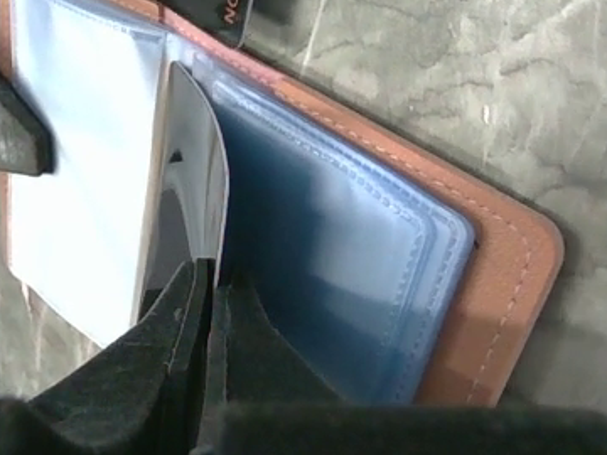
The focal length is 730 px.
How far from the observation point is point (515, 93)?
4.10 inches

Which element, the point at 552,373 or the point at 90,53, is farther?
the point at 90,53

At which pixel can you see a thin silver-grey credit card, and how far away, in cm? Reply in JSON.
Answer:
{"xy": [194, 182], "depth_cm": 15.2}

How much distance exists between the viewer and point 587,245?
102 mm

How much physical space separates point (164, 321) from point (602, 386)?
0.062 meters

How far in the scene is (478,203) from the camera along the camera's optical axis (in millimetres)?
110

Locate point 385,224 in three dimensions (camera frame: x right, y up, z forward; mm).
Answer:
(13, 1, 119)

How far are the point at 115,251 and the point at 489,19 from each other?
113 millimetres

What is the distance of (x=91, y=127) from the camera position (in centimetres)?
17.5

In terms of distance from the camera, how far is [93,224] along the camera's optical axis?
0.186 meters

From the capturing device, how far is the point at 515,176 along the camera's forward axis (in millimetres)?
107

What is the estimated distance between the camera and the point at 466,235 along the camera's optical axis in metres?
0.109

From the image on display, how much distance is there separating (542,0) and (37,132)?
13.6cm

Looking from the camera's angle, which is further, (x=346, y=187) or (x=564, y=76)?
(x=346, y=187)

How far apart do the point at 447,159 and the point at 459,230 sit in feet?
0.040

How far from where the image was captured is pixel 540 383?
11.3 cm

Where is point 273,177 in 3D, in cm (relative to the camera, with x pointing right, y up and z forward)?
(-0.6, 0.9, 13.5)

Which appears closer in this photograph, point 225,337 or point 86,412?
point 86,412
